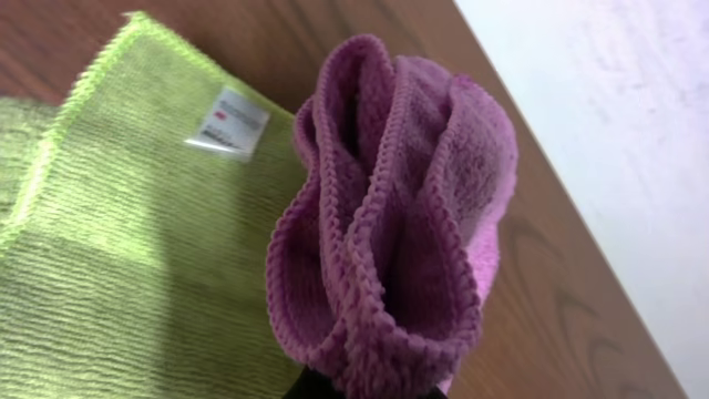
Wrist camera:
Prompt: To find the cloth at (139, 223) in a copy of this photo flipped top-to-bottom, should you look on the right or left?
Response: left

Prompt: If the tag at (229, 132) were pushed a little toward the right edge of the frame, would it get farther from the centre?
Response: no

